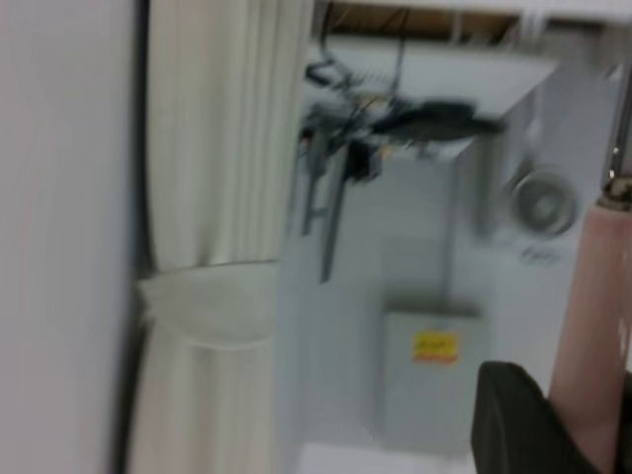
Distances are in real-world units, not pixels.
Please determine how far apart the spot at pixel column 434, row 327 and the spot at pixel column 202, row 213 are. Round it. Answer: 2.0 m
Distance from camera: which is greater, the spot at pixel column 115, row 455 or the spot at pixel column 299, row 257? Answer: the spot at pixel column 299, row 257
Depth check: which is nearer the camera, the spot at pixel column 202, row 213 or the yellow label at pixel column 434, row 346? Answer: the spot at pixel column 202, row 213
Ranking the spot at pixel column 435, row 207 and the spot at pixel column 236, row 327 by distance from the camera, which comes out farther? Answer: the spot at pixel column 435, row 207
